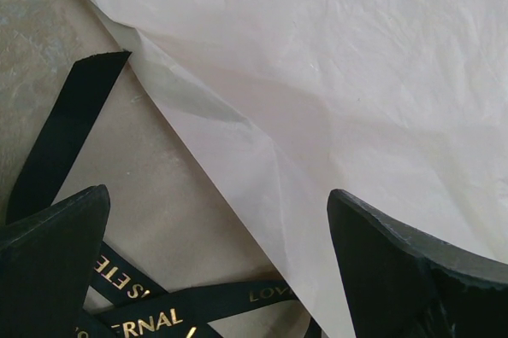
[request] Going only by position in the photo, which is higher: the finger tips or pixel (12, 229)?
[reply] the finger tips
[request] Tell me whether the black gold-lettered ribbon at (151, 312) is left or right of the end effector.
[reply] left
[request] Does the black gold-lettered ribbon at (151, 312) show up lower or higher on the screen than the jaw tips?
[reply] lower
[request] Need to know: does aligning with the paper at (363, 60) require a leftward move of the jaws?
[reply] nope
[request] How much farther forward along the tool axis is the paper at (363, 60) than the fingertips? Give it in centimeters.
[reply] about 15.4 centimeters
